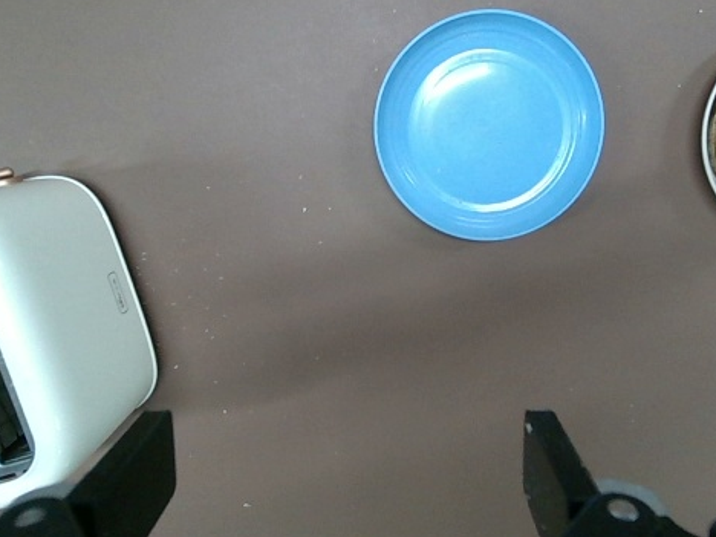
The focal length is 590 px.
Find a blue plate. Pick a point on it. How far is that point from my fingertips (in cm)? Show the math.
Where the fingertips would meet: at (352, 421), depth ≈ 16.4 cm
Blue plate: at (491, 113), depth ≈ 52.5 cm
Ahead = object depth - fingertip depth = 52.5 - 16.4 = 36.1 cm
Right of the fingertips ≈ 10.1 cm
Down from the fingertips ≈ -13.6 cm
Distance = sqrt(ahead^2 + right^2 + down^2) = sqrt(36.1^2 + 10.1^2 + (-13.6)^2) = 39.9 cm
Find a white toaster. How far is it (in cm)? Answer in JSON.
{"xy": [14, 283], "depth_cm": 39.8}
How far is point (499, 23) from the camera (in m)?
0.506
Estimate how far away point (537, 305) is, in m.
0.555
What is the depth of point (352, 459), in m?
0.576
